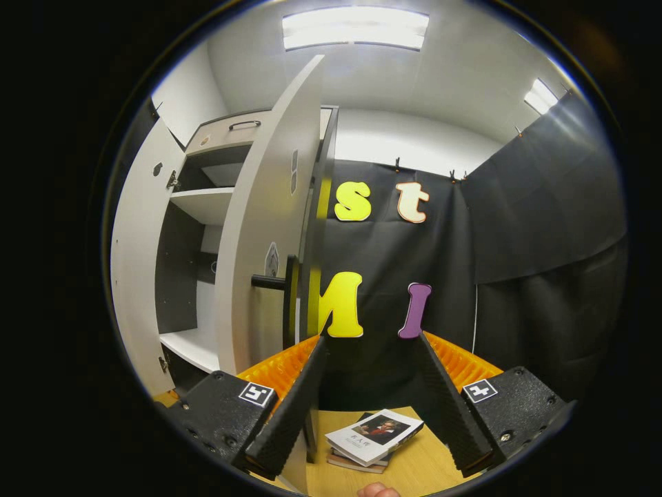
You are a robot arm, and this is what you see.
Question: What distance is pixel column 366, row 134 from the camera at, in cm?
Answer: 108.6 centimetres

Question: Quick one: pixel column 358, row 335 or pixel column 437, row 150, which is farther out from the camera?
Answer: Pixel column 437, row 150

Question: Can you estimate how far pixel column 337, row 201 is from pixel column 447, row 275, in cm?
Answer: 66.0 centimetres

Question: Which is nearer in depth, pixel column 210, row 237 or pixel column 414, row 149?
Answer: Pixel column 210, row 237

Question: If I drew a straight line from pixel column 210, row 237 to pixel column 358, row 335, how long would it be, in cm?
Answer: 78.4 centimetres

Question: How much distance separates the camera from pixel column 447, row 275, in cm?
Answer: 89.0 centimetres

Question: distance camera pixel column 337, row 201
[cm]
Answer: 95.9 centimetres

